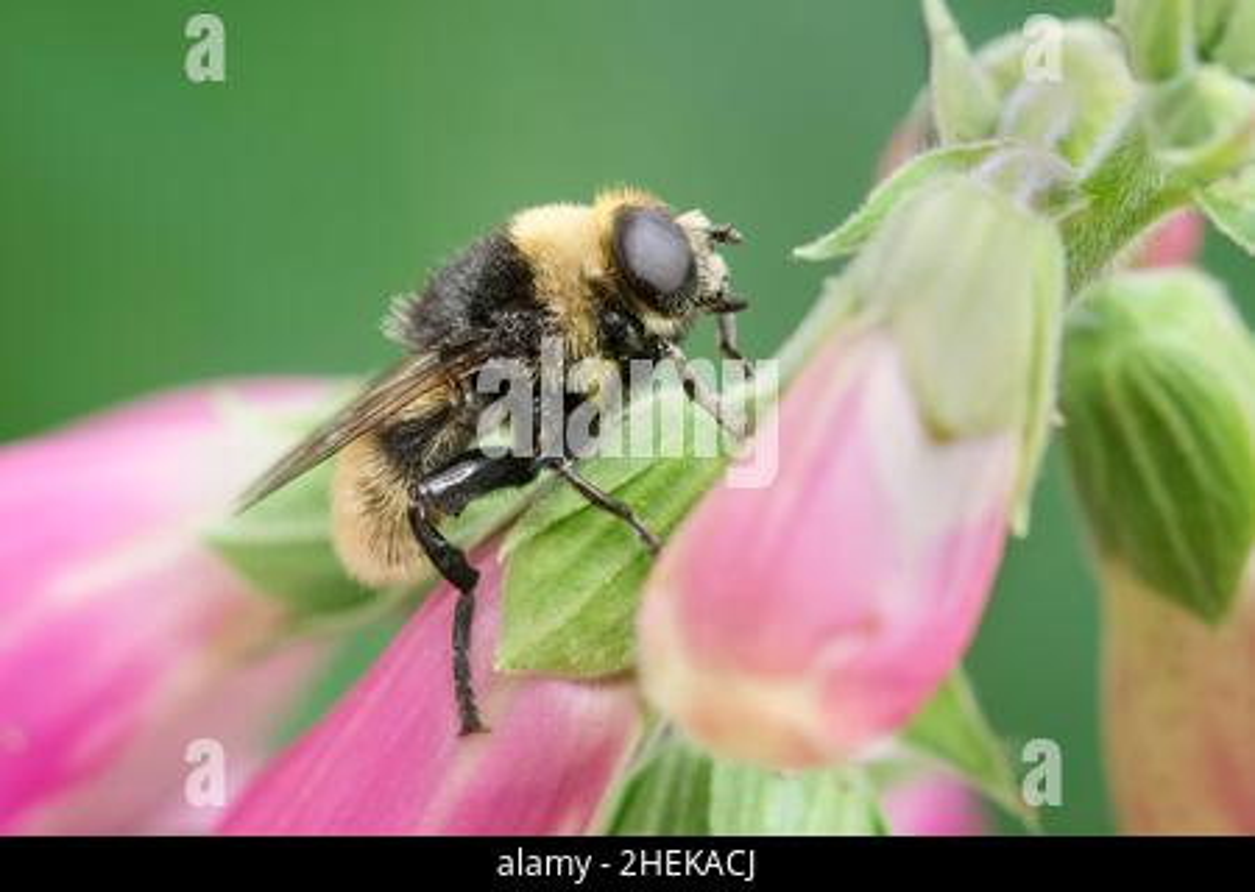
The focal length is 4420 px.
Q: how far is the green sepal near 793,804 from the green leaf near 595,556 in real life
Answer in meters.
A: 0.011m
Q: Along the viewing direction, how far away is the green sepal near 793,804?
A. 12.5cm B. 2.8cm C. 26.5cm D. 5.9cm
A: A
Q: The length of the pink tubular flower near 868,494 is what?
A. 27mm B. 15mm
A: B
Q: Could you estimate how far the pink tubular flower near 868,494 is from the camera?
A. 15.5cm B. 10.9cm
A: B
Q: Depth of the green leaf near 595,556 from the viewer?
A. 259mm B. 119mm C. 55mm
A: B
